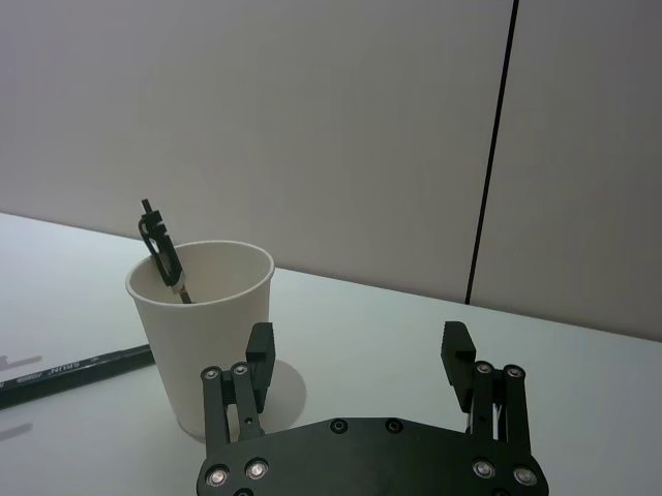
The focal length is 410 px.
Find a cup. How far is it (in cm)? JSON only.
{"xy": [198, 331], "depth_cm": 22.3}
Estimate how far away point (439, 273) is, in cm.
44.7
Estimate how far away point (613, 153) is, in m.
0.343
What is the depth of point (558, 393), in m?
0.324
